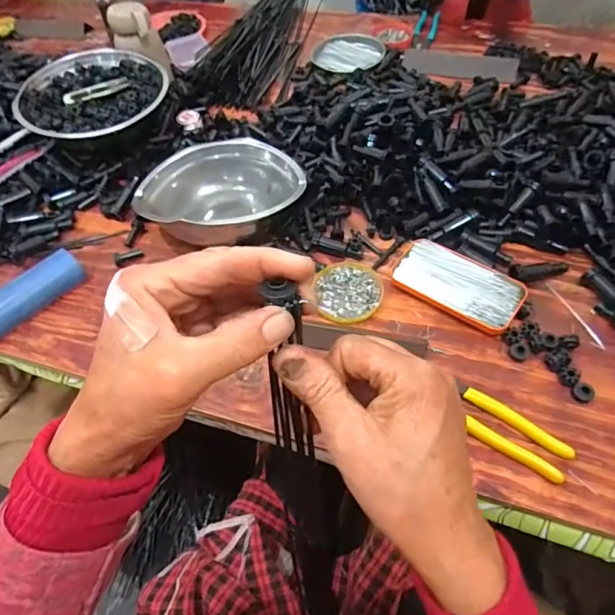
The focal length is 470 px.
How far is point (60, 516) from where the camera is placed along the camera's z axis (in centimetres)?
24.0

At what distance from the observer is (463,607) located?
20.6 centimetres

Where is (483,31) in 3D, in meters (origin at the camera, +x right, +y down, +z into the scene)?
(0.350, -0.550, 0.932)

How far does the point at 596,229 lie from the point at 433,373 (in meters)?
0.443

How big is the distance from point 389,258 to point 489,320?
0.144 metres

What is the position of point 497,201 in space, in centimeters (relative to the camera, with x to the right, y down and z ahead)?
(24.3, -13.6, 59.9)

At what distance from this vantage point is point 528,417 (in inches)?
18.20

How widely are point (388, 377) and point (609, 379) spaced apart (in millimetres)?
372

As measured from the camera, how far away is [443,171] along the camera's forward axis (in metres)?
0.626

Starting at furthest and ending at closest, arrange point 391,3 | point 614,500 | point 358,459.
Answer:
1. point 391,3
2. point 614,500
3. point 358,459

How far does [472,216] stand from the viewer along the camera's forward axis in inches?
23.02

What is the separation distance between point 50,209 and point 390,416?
64.7 centimetres

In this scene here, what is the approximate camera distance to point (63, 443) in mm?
232

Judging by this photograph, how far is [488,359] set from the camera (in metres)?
0.504

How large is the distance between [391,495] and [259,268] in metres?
0.123

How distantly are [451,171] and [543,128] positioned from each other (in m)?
0.204

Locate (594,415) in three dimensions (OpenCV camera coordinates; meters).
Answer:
(0.283, 0.106, 0.461)

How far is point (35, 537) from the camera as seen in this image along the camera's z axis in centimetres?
24.5

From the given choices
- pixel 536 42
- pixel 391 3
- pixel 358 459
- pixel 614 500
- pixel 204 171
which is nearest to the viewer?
pixel 358 459

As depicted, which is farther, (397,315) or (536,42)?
(536,42)

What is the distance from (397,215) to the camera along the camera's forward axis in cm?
60.9

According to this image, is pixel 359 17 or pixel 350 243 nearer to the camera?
pixel 350 243
